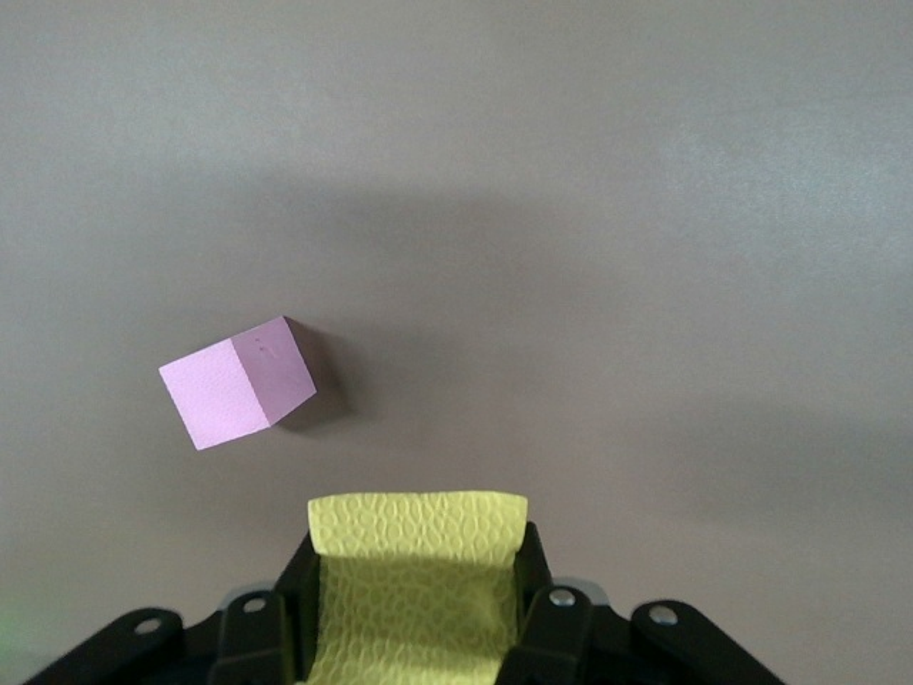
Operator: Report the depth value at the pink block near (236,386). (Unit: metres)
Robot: I'd say 0.336 m.
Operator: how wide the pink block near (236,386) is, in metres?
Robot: Around 0.059 m, I'd say.
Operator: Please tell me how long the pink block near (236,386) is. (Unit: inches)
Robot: close to 3.4 in
